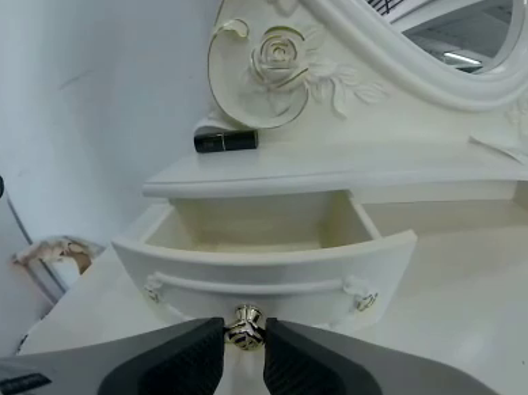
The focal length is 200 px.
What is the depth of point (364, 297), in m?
0.101
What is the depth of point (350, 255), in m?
0.092
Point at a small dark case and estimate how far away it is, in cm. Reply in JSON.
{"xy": [224, 140], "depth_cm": 21.8}
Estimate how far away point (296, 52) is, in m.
0.169
